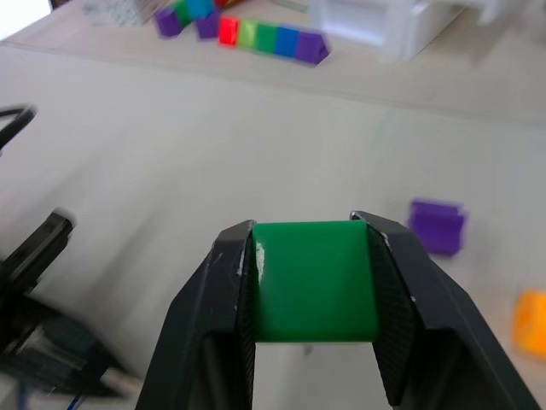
How wide does the green block at (314, 279) measure? Answer in centimeters.
Answer: 2.7 centimeters
Please tell me the depth of the orange block at (531, 321) as seen from the camera. Answer in centimeters.
Answer: 15.9 centimeters
For my depth test, please say which of the green block at (314, 279) and the purple block at (436, 226) is the farther object.
Answer: the purple block
